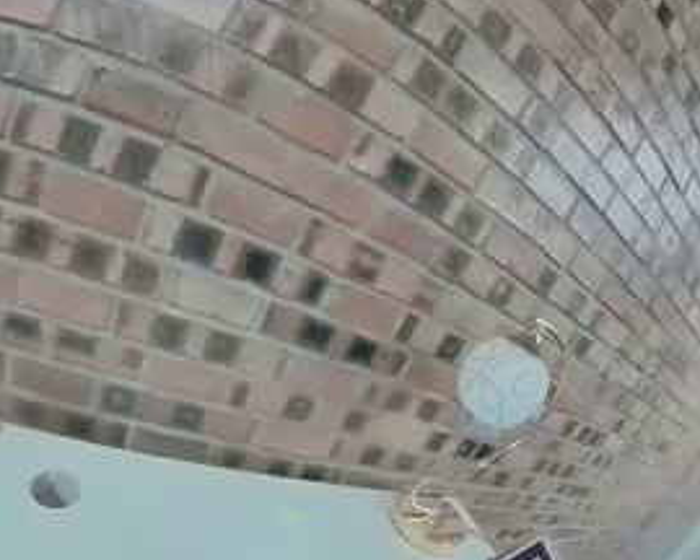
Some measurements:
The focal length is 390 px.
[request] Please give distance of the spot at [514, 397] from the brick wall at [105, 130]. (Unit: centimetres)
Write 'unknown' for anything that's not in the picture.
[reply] 60.9 cm
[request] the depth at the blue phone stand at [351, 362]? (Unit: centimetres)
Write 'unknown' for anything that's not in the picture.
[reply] unknown
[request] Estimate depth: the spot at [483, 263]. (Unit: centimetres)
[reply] 60.0 cm
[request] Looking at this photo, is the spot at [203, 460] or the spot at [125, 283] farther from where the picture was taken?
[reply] the spot at [203, 460]
